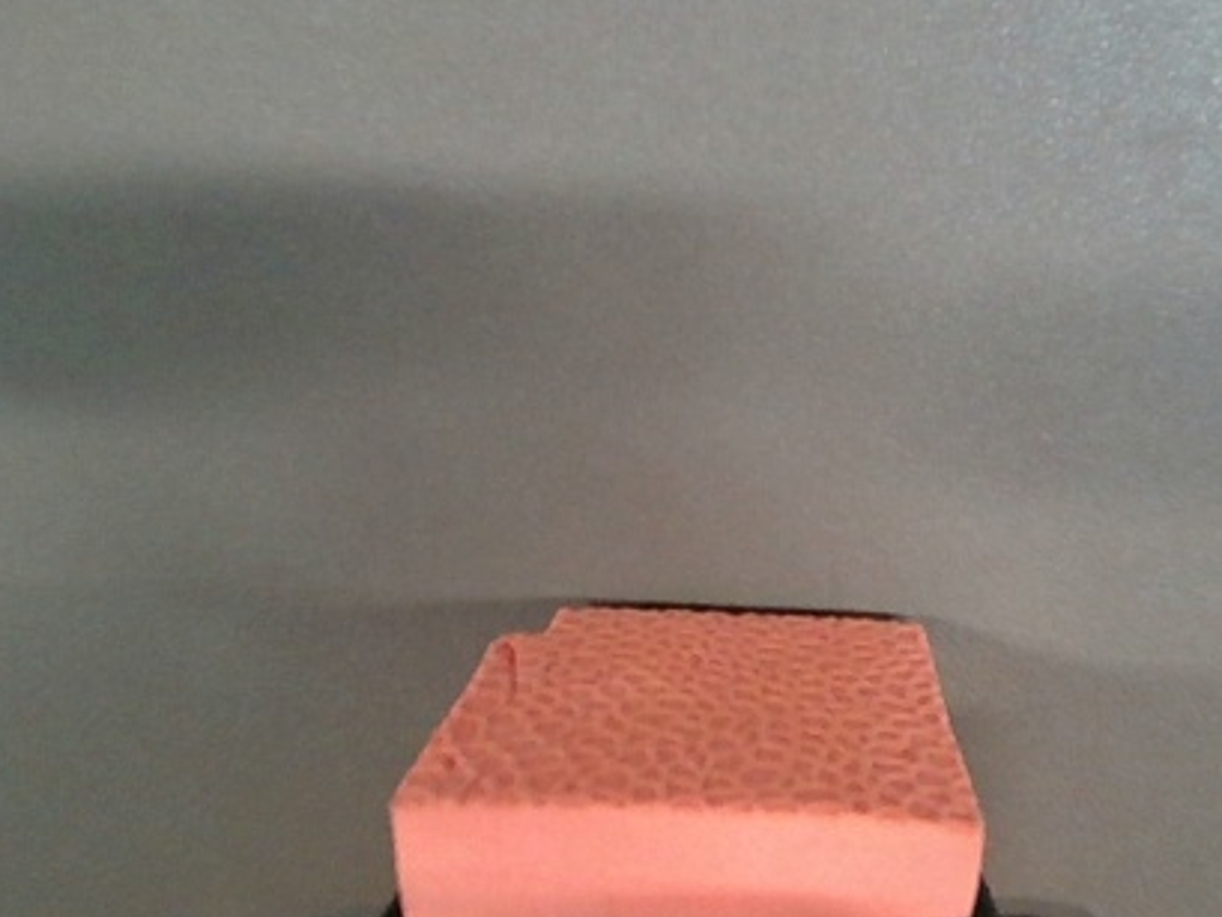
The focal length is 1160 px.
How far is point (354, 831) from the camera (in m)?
0.181
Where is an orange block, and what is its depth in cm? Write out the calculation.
Location: (688, 831)
Opposite edges: (398, 866), (981, 866)
Apparent size = 981 − 398 = 583 px
Real size ≈ 5.6 cm
Distance from the camera = focal length × real size / apparent size = 1160 × 5.6 / 583 = 11.1 cm
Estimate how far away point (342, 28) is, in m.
0.156
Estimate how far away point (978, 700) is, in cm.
17.6
